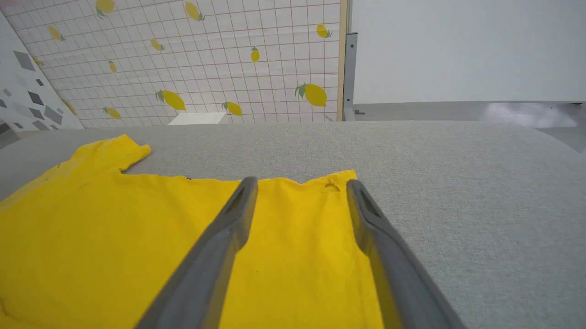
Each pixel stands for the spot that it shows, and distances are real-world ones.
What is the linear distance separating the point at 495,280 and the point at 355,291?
0.11 m

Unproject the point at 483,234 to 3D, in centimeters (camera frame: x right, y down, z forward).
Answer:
(16.7, 6.3, 19.5)

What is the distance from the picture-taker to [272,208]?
0.744 feet

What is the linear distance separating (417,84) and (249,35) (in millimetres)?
704

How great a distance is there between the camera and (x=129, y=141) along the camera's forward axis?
0.34 meters

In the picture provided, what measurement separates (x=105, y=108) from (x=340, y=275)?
50.54 inches

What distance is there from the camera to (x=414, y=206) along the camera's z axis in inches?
8.74

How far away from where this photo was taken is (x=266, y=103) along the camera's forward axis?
35.52 inches

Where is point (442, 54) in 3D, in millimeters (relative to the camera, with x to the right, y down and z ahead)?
(578, -425, 863)

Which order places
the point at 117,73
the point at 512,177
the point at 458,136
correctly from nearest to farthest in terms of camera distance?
1. the point at 512,177
2. the point at 458,136
3. the point at 117,73

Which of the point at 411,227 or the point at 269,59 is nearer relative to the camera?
the point at 411,227

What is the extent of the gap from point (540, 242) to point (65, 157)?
0.62 metres

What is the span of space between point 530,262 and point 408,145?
176 mm

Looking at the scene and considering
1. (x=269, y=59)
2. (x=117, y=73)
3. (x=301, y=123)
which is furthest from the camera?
(x=117, y=73)

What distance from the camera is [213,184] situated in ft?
0.86

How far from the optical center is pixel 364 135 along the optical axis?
0.34 meters

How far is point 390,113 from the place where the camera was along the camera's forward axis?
104.6 centimetres

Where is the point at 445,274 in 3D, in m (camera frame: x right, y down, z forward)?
(0.117, 0.086, 0.172)

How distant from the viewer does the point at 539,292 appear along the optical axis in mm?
157

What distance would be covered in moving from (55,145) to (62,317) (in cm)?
39.9

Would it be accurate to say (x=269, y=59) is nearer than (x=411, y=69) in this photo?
Yes

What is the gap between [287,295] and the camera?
167 mm
